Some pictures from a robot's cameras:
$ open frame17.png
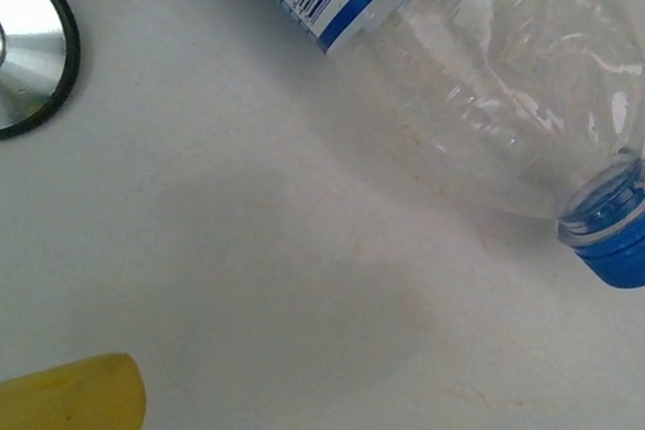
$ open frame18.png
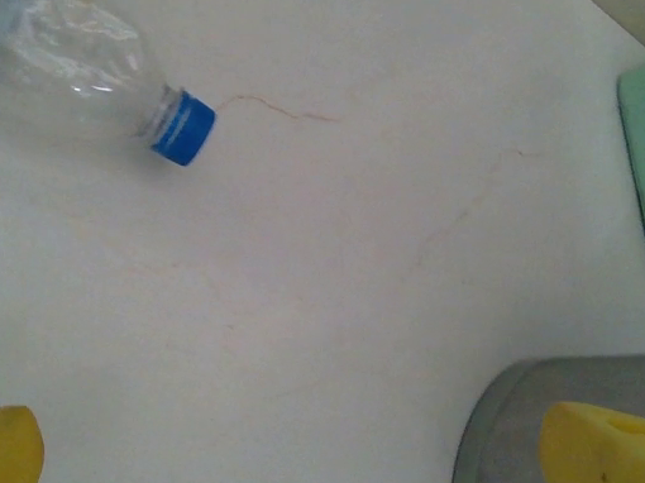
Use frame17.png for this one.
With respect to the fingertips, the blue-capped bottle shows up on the right side of the frame.
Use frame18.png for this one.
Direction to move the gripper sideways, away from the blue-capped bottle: right.
